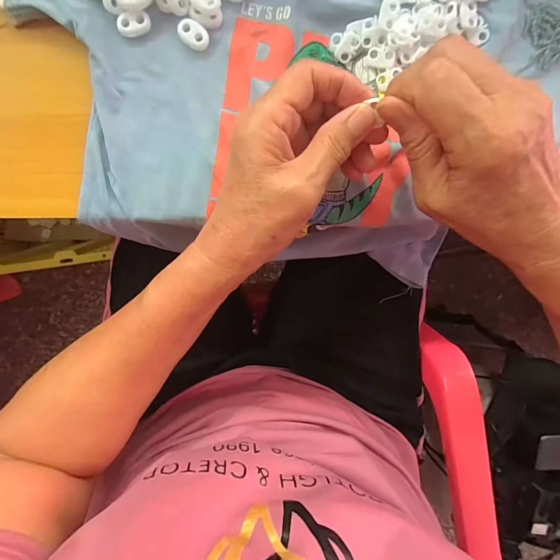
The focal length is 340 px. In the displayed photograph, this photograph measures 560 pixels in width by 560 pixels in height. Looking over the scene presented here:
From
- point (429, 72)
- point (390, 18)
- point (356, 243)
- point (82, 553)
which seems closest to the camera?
point (429, 72)

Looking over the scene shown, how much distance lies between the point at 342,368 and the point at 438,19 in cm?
33.3

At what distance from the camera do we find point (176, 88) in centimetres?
22.2

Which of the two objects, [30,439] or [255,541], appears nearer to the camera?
[255,541]

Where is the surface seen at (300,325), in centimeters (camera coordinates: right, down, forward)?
(2.3, 5.3, 41.7)

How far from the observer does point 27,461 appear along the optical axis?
0.23 meters

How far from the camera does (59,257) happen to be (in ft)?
1.69

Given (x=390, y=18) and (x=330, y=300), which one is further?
(x=330, y=300)

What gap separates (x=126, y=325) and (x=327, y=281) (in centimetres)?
25.1

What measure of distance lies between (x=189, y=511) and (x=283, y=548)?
0.180 feet

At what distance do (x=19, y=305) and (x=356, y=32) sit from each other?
857 millimetres

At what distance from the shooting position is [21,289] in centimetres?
73.0

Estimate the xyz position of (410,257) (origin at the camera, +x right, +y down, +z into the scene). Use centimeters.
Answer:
(12.7, -2.4, 34.2)

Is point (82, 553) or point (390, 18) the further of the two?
point (390, 18)

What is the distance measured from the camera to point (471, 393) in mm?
339

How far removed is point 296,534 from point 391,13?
1.058 feet

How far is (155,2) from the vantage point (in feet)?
0.69

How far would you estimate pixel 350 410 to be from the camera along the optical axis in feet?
1.16

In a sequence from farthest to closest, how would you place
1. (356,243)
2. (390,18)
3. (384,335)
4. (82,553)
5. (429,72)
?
(384,335), (356,243), (390,18), (82,553), (429,72)

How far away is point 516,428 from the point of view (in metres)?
0.55

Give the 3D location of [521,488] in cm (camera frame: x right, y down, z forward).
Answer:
(34.6, 29.7, 54.4)

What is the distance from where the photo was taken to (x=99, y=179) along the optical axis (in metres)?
0.23
